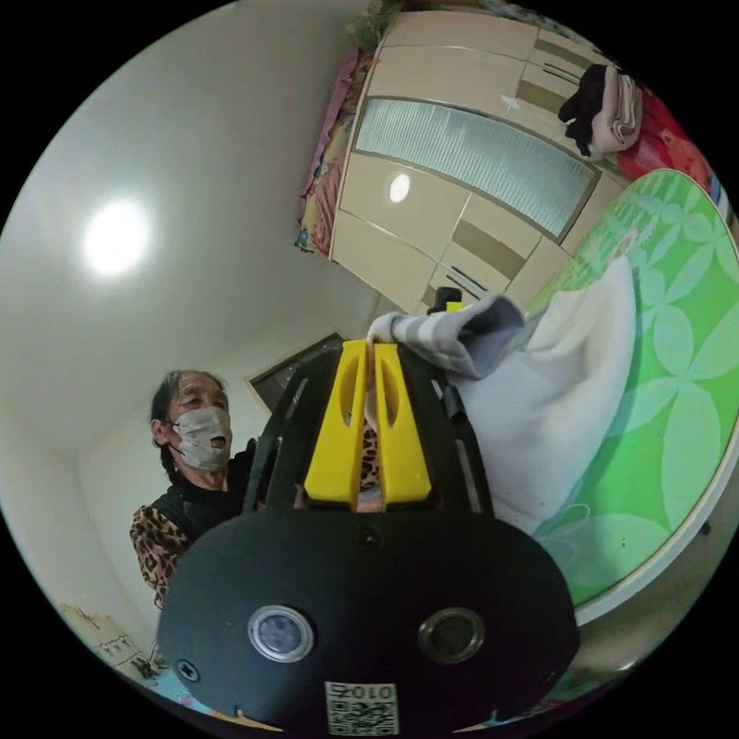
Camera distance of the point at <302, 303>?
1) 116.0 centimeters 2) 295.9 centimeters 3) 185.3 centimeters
2) 295.9 centimeters
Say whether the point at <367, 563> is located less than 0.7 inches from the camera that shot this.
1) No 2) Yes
1) No
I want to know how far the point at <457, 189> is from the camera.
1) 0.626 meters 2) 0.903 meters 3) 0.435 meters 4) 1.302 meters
2) 0.903 meters
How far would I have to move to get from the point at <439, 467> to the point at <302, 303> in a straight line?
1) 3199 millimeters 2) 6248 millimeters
1) 3199 millimeters
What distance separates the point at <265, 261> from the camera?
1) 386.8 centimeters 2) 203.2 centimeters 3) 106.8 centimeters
2) 203.2 centimeters
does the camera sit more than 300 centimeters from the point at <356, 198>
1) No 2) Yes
1) No
